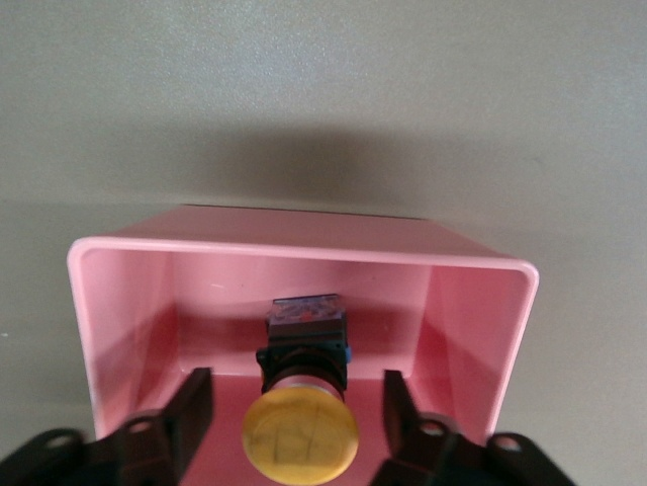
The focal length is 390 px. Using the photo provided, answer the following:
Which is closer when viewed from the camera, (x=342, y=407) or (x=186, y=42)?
(x=342, y=407)

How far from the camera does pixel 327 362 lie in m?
0.145

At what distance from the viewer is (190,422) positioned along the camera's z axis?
0.130 meters

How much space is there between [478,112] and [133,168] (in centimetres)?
15.5

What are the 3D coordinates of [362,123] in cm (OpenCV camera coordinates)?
(1.6, -5.3, 17.2)

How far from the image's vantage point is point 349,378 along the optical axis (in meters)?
0.215

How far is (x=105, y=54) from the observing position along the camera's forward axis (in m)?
0.156

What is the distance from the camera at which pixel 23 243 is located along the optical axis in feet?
0.588

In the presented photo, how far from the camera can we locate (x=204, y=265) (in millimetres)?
187

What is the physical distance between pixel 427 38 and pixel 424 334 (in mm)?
139

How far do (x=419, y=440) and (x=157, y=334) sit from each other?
0.121m

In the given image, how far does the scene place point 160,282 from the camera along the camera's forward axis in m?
0.172

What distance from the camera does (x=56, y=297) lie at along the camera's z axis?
189mm

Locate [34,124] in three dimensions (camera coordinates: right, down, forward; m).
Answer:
(-0.122, -0.051, 0.163)

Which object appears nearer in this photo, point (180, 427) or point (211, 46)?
point (180, 427)

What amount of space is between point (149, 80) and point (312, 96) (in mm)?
68

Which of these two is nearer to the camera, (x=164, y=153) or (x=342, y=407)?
(x=342, y=407)

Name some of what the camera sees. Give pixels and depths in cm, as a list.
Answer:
- pink bin (121, 303): 13.7 cm
- yellow button (299, 436): 12.3 cm
